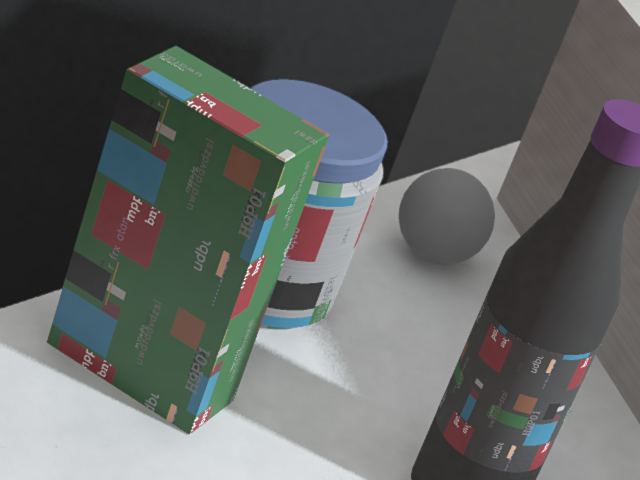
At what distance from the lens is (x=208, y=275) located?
3.227 ft

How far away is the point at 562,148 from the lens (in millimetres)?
1253

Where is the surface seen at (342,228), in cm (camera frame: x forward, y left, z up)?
(109.1, -1.2, 0.6)

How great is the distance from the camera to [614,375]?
1.184 meters

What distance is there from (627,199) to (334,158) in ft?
0.592

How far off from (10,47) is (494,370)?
62.7cm

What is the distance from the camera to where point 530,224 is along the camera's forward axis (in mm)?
1281

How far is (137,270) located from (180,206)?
4.7 centimetres

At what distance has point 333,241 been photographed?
43.05 inches

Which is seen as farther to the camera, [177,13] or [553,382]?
[177,13]

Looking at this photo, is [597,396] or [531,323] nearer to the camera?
[531,323]

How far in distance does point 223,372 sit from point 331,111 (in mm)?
170

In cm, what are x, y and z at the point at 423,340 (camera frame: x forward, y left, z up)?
(116.0, -5.9, -5.7)

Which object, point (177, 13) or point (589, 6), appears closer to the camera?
point (589, 6)

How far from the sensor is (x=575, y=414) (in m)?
1.146

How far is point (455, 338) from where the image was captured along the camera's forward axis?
1172mm

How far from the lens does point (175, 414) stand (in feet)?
3.361

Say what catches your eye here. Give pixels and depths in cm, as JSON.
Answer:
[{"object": "bottle", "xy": [540, 321], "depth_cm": 96.5}, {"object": "ball", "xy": [446, 216], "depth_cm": 119.6}]
